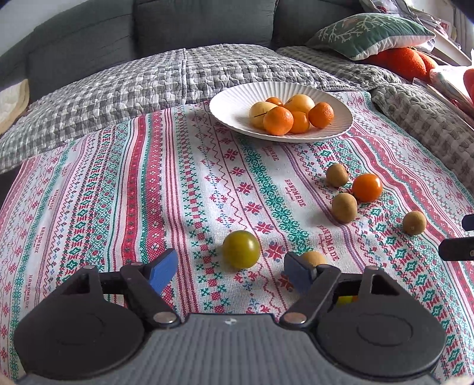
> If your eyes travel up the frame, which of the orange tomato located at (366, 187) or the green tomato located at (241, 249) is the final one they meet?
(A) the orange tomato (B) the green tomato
(A)
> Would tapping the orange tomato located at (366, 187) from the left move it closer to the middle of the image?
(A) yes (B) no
(B)
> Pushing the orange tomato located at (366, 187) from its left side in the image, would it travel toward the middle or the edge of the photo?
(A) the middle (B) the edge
(B)
